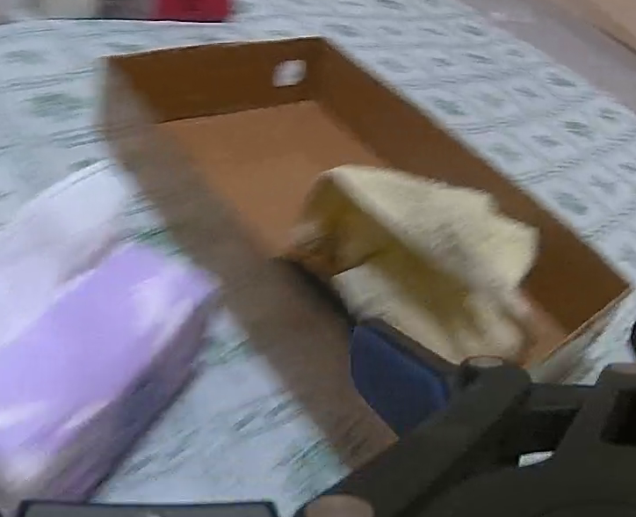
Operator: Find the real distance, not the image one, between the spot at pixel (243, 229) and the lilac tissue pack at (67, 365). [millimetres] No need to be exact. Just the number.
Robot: 124
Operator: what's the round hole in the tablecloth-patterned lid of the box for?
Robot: There's no lid on the box; its top is open.
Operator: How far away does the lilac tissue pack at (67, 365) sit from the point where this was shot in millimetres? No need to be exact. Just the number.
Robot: 228
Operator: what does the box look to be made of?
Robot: Brown cardboard
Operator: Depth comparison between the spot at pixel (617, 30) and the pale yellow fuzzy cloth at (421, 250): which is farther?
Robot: spot at pixel (617, 30)
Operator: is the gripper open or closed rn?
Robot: Open, jaws apart
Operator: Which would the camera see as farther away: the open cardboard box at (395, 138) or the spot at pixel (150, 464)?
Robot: open cardboard box at (395, 138)
